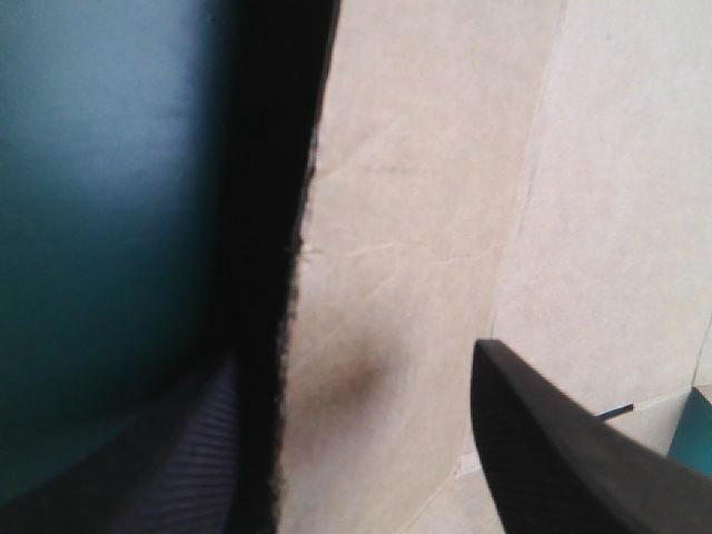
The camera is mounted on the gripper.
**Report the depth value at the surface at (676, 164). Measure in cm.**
22.5 cm

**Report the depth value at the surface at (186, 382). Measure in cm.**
9.9 cm

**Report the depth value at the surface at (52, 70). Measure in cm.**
9.7 cm

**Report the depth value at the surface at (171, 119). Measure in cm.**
11.0 cm

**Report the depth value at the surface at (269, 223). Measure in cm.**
12.4 cm

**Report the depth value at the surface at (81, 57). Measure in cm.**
9.8 cm

